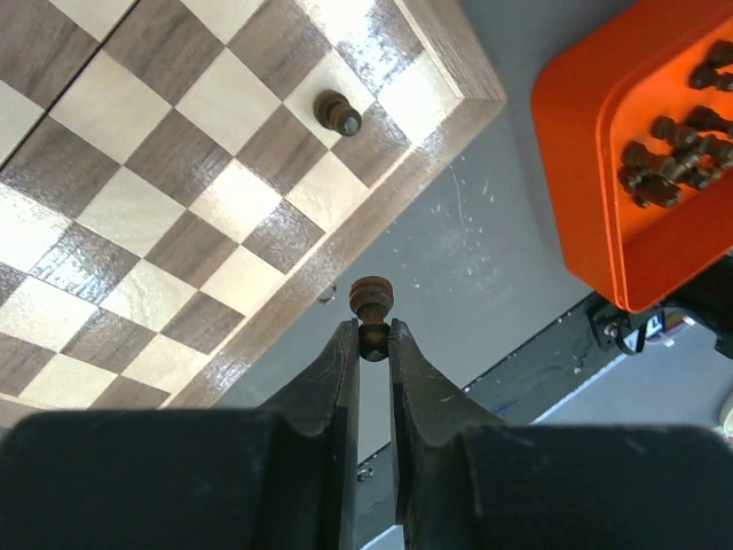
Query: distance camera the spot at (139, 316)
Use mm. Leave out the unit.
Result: 211
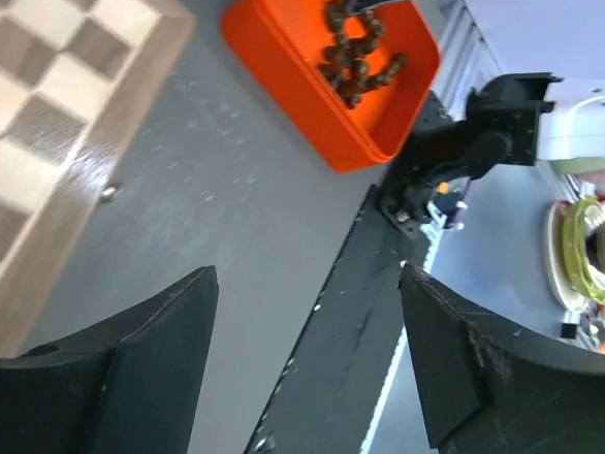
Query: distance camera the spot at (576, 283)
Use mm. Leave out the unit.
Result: 683
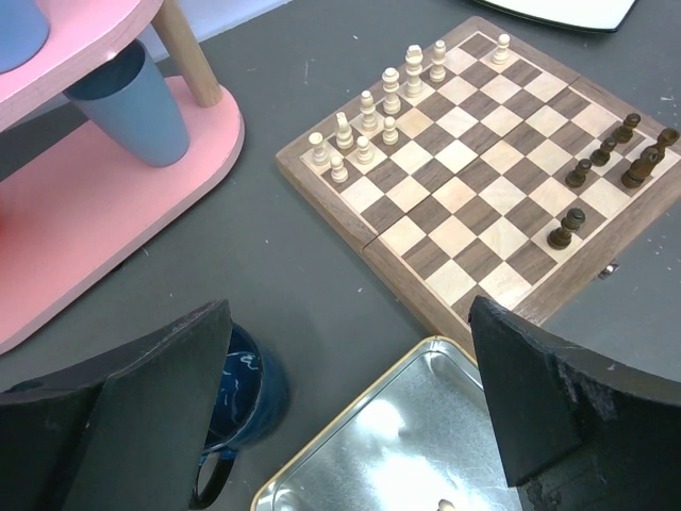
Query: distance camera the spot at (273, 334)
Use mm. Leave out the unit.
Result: 370
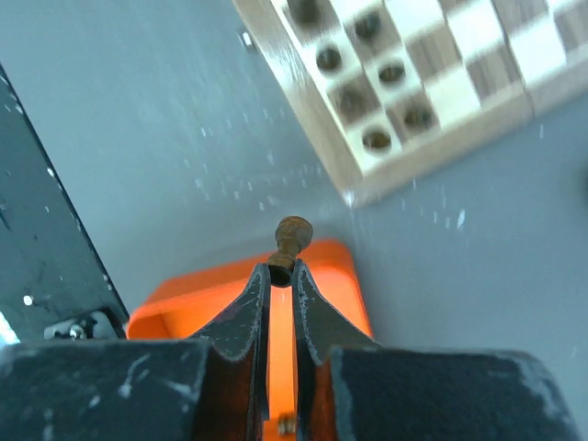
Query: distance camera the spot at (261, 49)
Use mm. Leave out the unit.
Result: 245
